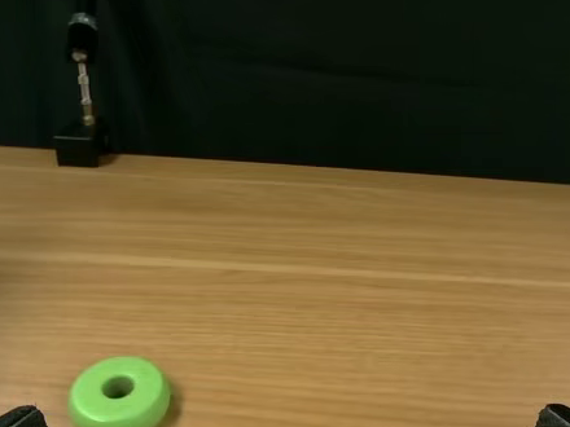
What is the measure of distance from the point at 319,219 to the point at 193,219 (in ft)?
0.403

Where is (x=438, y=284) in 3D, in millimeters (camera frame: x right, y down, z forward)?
(128, 59, 416)

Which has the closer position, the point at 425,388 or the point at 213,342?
the point at 425,388

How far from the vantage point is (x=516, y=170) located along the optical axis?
0.717 meters

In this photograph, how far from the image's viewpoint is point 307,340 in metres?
0.341

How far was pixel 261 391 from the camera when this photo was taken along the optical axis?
29.8cm

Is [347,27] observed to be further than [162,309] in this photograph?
Yes

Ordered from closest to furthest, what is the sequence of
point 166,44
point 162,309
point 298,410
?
point 298,410 → point 162,309 → point 166,44

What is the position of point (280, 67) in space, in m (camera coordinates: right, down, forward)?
(-0.006, -0.189, 0.670)

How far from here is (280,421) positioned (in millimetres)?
278

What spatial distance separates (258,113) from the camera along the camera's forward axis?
696mm

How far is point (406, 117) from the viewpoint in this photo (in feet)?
2.266

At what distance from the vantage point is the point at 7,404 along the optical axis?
0.904ft

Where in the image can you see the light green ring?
[115, 425]

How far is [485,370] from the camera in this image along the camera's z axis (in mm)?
326

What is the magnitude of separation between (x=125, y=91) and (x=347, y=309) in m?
0.474

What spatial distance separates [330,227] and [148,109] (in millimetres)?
349

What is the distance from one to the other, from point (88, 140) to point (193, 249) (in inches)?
8.74
